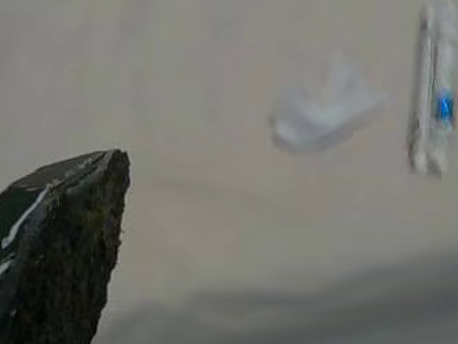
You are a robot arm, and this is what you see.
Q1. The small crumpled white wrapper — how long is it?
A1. around 8.4 cm

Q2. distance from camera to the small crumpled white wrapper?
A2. around 43.0 cm

